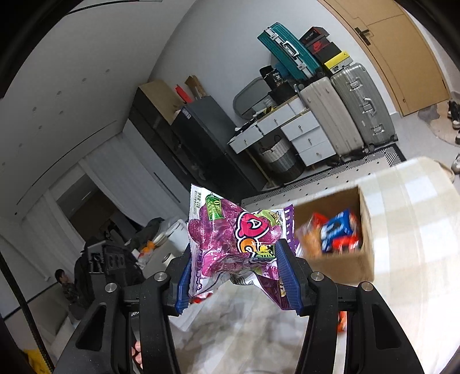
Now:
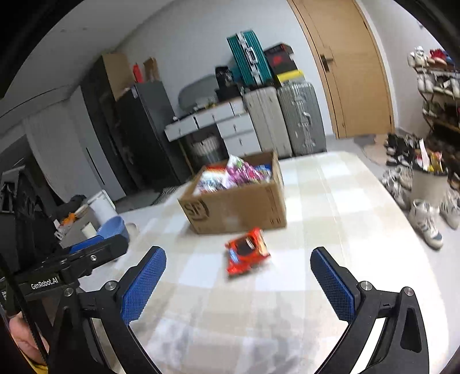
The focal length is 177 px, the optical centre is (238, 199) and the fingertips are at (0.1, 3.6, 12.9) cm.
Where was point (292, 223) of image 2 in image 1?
[379, 276]
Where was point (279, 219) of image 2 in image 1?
[368, 278]
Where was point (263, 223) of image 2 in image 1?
[352, 279]
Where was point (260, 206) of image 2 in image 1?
[349, 269]
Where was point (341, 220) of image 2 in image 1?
[427, 272]
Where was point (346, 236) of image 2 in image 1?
[428, 294]
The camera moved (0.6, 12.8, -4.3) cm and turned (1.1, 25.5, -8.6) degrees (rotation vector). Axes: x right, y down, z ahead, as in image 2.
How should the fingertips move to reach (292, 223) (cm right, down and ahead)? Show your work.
Match in image 1: (379, 276)
Lens distortion: too large to triangulate
Depth by eye ≈ 35.0 cm
Right of the camera ≈ 11.2 cm
Down from the camera ≈ 5.0 cm
Offset = (right, down, depth) - fingertips = (11.2, 5.0, 35.0) - (0.1, 3.6, 12.9) = (11.1, 1.4, 22.1) cm
Between the fingers? no
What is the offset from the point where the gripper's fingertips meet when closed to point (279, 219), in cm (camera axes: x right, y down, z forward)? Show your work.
Match in image 1: (368, 278)
Lens distortion: too large to triangulate
Depth by eye ≈ 33.8 cm
Right of the camera ≈ 8.1 cm
Down from the camera ≈ 3.8 cm
Offset = (right, down, depth) - fingertips = (8.1, 3.8, 33.8) - (0.1, 3.6, 12.9) = (8.0, 0.2, 20.9) cm
Between the fingers? no
